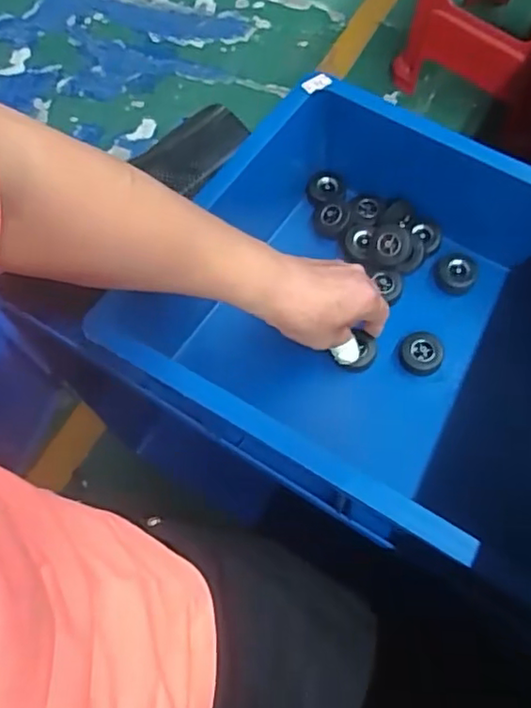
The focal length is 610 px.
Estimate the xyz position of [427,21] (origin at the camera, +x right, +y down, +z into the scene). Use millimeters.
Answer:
(316, -639, 1177)

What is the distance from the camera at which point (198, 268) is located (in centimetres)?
39.7

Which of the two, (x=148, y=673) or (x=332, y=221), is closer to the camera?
(x=148, y=673)

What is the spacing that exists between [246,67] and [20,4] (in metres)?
0.641

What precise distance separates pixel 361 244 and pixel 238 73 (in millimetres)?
997

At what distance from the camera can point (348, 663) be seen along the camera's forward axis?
37.1 cm

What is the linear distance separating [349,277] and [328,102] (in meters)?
0.189

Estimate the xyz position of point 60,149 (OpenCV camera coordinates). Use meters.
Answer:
(-0.105, -0.105, 0.337)

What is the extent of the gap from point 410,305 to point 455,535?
256 millimetres

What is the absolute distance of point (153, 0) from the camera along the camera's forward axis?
156.8 cm

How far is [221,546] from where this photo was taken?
0.405m

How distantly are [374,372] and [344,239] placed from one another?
135 millimetres

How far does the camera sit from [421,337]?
534 millimetres

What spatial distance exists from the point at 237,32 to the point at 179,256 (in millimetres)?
1301

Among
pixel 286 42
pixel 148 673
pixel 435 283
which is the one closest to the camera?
pixel 148 673

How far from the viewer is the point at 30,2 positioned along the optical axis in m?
1.639

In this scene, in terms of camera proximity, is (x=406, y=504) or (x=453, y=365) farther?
(x=453, y=365)

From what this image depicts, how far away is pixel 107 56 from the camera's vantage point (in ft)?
5.052

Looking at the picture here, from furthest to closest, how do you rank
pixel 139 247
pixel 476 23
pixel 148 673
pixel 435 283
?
1. pixel 476 23
2. pixel 435 283
3. pixel 139 247
4. pixel 148 673

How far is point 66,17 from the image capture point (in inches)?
61.04

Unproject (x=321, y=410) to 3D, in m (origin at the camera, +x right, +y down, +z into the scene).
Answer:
(0.052, 0.051, 0.544)

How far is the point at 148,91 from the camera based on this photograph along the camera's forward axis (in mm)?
1443

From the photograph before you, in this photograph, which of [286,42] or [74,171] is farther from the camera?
[286,42]
